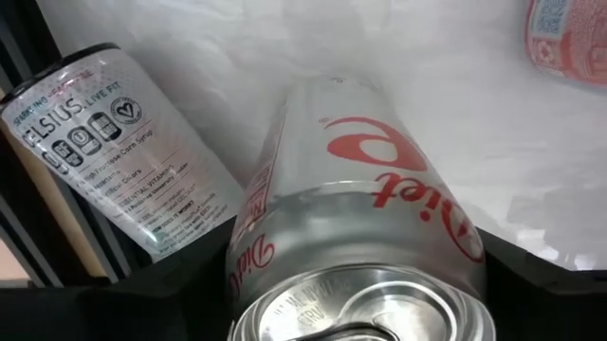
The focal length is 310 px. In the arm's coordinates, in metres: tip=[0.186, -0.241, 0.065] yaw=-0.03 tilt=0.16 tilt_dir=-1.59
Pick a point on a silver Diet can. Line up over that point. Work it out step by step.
Silver Diet can: at (357, 254)
Going straight down, the gripper lands at: (324, 144)
Offset right in the picture ≈ 0.000 m
Offset up in the picture ≈ 0.027 m (measured parallel to the ground, though from here the point appears below the landing spot)
Picture right, in the arm's axes = (cos(yaw), sin(yaw)) = (cos(-0.03), sin(-0.03)) = (1.000, -0.030)
Picture up, in the arm's axes = (-sin(yaw), cos(yaw)) = (0.030, 1.000)
Move = offset right × picture right + offset up × picture up = 0.000 × (1.000, -0.030) + 0.027 × (0.030, 1.000) = (0.001, 0.027) m
Target = tip + move = (0.186, -0.241) + (0.001, 0.027) = (0.187, -0.214) m
Length of the move = √(0.001² + 0.027²) = 0.027 m
Lined up already (within 0.02 m)? 0.027 ≥ 0.02, so no
